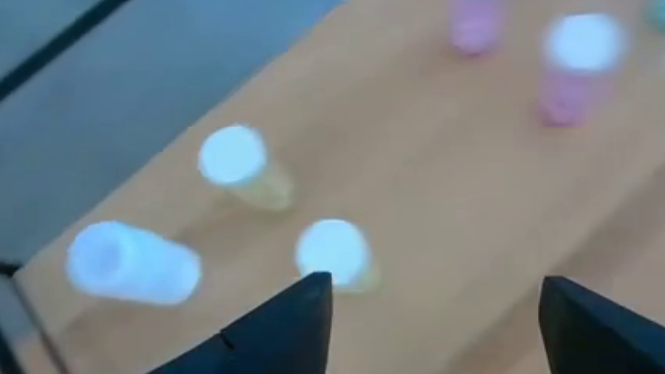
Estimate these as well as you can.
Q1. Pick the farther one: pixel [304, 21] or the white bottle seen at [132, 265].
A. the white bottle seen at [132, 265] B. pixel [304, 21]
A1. B

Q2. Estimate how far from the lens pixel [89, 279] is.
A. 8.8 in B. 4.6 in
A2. A

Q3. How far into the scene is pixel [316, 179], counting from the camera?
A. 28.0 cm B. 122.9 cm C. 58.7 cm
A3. A

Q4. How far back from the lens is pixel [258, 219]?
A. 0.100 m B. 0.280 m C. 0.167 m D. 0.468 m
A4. B

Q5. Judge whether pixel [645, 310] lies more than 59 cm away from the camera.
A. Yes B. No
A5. B

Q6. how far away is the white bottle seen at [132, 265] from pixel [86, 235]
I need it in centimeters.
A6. 2.4 cm.

